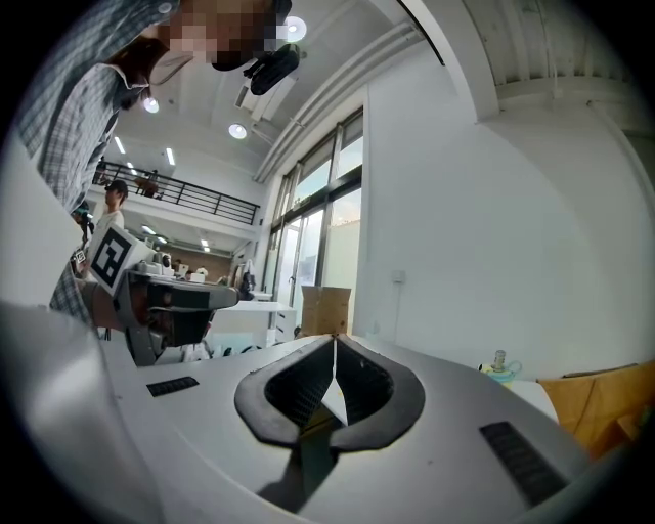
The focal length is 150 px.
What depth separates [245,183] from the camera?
186.24 inches

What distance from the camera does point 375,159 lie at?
1397mm

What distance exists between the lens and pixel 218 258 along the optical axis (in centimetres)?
578.0

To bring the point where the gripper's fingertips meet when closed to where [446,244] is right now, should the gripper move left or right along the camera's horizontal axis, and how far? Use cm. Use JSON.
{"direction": "right", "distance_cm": 71.2}

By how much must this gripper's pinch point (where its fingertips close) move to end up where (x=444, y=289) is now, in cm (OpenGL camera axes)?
(67.4, -12.2, -68.0)

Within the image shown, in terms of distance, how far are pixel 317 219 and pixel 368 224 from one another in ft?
4.667

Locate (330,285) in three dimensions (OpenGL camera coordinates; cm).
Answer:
(-2.5, -34.9, -209.1)

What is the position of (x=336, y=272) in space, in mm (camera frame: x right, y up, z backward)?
(58, -176, -2052)

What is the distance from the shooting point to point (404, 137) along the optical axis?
44.97 inches

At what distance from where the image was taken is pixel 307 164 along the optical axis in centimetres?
370.0

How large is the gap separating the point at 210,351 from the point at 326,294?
4.560 ft

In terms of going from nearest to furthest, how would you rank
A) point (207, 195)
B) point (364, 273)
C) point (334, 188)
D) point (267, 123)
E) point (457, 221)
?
point (457, 221) → point (364, 273) → point (334, 188) → point (267, 123) → point (207, 195)

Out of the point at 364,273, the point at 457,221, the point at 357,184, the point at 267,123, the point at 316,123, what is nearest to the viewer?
the point at 457,221

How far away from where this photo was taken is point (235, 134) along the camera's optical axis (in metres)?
3.306

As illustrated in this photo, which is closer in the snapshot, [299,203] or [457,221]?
[457,221]

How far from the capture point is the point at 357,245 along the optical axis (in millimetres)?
1845

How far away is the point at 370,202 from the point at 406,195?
352 mm

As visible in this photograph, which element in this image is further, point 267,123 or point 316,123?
point 267,123

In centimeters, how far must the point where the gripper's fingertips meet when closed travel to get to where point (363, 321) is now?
117.7

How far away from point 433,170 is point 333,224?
5.143 ft

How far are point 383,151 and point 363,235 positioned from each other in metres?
0.906

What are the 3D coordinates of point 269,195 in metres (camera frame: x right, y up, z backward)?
(-1.919, 1.966, -4.368)

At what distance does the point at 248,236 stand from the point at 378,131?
476.1 centimetres

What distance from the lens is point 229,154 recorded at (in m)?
4.244

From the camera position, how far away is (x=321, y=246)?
2.269 meters

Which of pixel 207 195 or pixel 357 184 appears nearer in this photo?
pixel 357 184

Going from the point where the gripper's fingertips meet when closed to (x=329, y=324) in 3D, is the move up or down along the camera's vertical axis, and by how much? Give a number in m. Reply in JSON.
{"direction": "down", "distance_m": 0.485}
